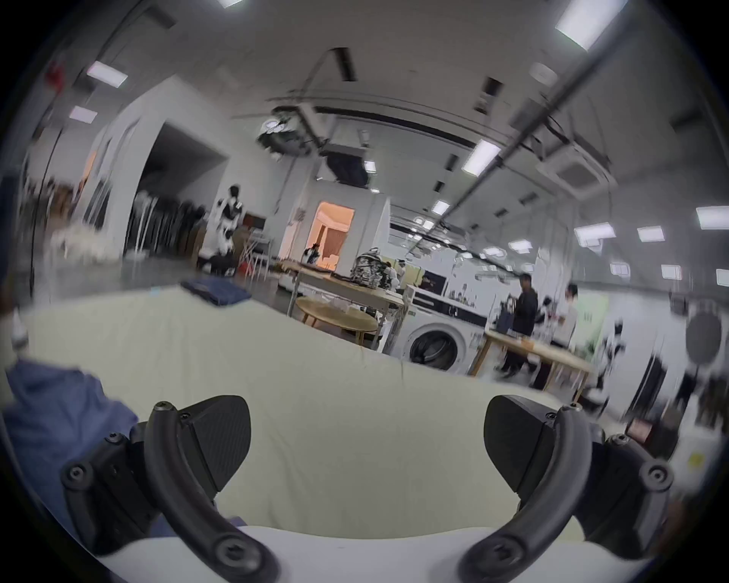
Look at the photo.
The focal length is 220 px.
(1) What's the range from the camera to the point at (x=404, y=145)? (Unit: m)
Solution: 6.24
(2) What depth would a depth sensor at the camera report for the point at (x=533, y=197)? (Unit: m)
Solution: 5.84
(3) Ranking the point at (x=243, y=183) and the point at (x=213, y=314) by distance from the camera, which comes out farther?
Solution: point at (x=243, y=183)
